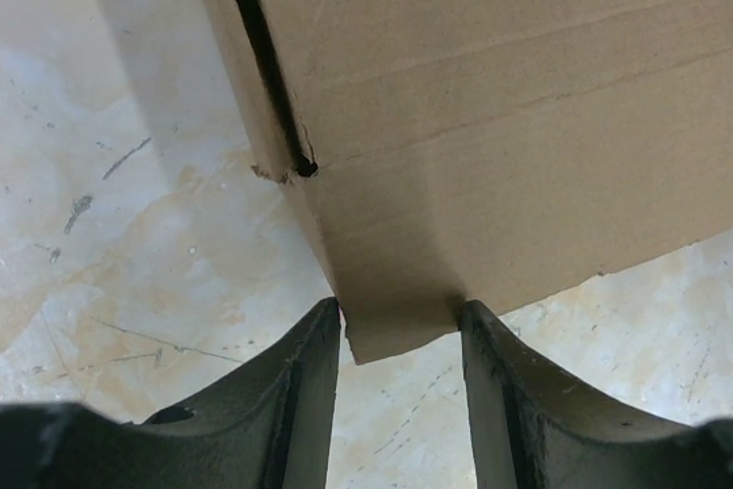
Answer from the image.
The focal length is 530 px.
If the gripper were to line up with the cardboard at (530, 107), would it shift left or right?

right

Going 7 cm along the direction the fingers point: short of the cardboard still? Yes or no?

no

